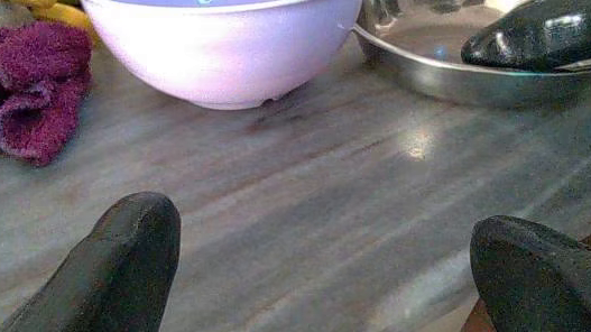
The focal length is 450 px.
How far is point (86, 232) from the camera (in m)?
0.166
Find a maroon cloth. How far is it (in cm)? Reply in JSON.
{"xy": [10, 88], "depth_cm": 19.8}
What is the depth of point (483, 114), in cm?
21.7
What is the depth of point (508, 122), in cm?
21.2
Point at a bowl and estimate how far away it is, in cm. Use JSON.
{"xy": [224, 18], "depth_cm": 16.6}
